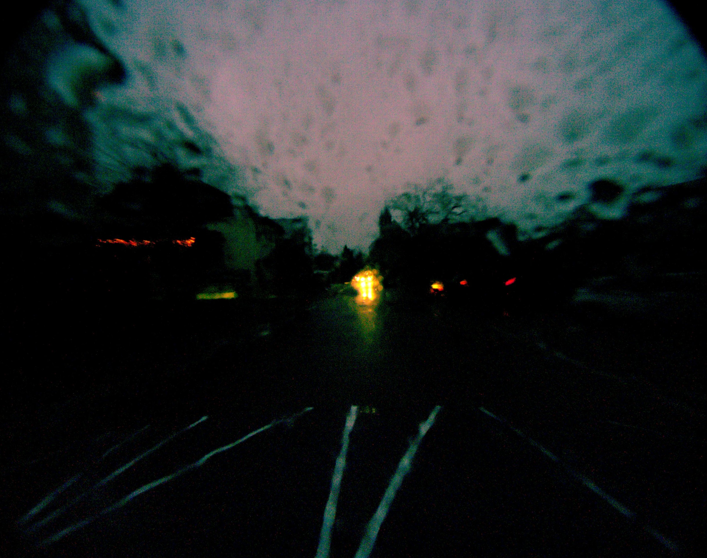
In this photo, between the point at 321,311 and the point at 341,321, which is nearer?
the point at 341,321

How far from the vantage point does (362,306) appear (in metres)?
13.8

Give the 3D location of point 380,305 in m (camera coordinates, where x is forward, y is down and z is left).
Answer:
(14.13, 1.32, -1.44)

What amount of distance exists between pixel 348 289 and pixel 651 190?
3215 cm

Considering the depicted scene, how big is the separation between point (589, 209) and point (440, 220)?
55.3 ft

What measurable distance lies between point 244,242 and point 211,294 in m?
5.24

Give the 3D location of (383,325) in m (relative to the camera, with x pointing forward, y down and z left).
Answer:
(8.33, 1.48, -0.97)

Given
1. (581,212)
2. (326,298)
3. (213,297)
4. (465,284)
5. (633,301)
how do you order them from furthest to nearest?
(581,212) > (326,298) > (213,297) > (465,284) > (633,301)

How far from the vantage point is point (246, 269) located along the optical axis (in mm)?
18901

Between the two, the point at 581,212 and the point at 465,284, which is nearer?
the point at 465,284

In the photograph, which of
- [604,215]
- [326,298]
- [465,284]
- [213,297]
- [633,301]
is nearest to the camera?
[633,301]

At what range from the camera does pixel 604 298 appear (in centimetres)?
725

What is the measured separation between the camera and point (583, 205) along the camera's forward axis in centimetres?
3037

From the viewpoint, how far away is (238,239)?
61.3ft

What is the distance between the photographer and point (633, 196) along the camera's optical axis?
25551 mm

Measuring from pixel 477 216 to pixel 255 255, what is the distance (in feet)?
56.0

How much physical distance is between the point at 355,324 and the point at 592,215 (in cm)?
3464

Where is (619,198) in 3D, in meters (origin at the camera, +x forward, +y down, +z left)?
(26.84, -8.97, -28.64)

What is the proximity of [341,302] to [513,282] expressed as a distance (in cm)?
1131

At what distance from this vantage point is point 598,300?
24.1 ft

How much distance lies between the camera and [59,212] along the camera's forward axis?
5.22 meters

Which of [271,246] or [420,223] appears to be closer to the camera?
[271,246]

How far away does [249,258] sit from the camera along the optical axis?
61.8 ft
